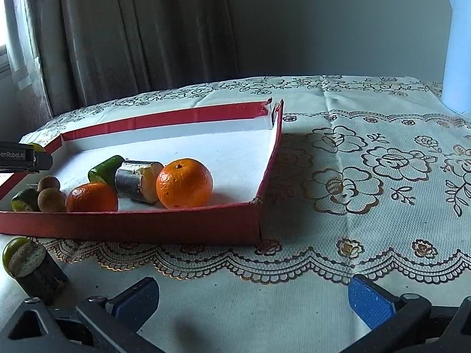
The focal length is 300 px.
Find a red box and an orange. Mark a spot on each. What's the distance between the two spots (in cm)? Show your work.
Red box: pixel (229, 136), depth ≈ 31.8 cm
Orange: pixel (185, 182), depth ≈ 20.2 cm
Offset across the image ≈ 6.5 cm
Depth offset = 31.8 - 20.2 = 11.6 cm
Straight-line distance = √(offset across the image² + depth offset²) = √(6.5² + 11.6²) = 13.3 cm
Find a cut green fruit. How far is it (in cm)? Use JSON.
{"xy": [25, 202], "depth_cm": 22.7}
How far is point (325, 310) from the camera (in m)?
0.143
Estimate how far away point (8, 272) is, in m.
0.157
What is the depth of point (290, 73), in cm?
109.3
